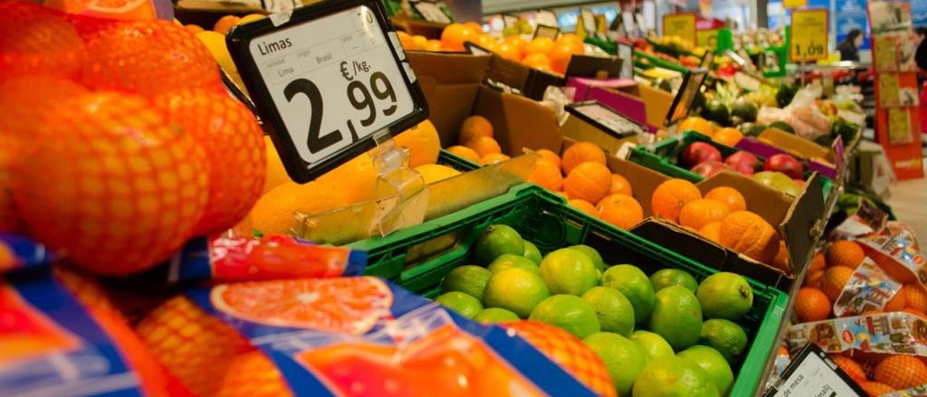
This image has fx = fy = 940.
(1) Tell me if the orange located at (x=112, y=184) is wider than 10 cm. Yes or no?
Solution: no
(2) which is deeper the small white label located at (x=332, y=80) or the orange located at (x=112, y=184)
Solution: the small white label
(3) Measured side to side, is the small white label located at (x=332, y=80) larger than 8 cm? Yes or no?
Solution: yes
